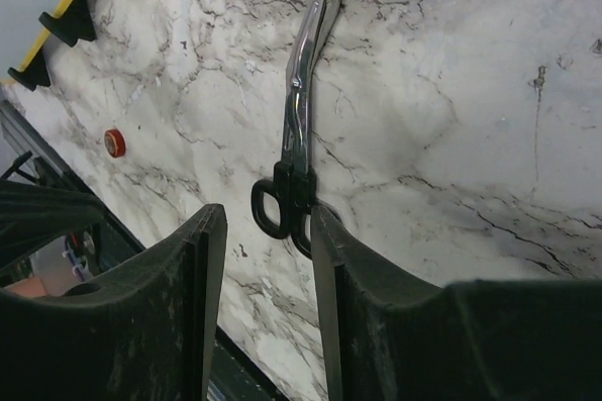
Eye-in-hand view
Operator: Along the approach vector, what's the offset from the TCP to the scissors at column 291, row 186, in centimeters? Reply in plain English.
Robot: In the gripper's forward direction, the gap from the tips to the scissors at column 291, row 186 measures 4.1 cm.
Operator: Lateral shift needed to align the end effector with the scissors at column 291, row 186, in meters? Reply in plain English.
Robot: The left-right offset of the scissors at column 291, row 186 with respect to the end effector is 0.011 m to the right.
